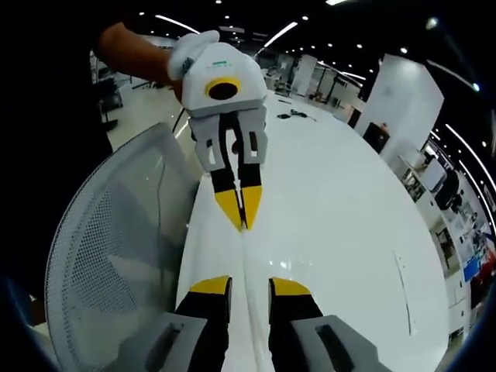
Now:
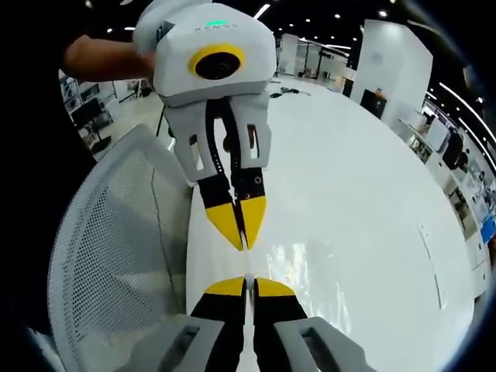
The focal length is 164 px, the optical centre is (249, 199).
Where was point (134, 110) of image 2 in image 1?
[145, 99]
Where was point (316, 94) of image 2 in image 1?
[322, 120]
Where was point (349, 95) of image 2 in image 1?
[353, 126]
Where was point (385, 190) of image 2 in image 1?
[371, 223]
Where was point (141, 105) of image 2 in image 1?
[153, 96]
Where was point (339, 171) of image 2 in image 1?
[330, 200]
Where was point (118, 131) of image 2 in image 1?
[126, 117]
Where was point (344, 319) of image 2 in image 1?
hidden
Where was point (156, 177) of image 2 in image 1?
[163, 177]
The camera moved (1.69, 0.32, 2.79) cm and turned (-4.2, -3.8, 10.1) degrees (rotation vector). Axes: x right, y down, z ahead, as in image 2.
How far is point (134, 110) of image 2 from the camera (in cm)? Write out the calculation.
Same point in image 1: (145, 99)
Lens distortion: too large to triangulate
Depth ≈ 282.0 cm
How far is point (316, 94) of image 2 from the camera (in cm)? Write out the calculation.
Same point in image 1: (322, 120)
Lens distortion: too large to triangulate
Depth ≈ 95.3 cm
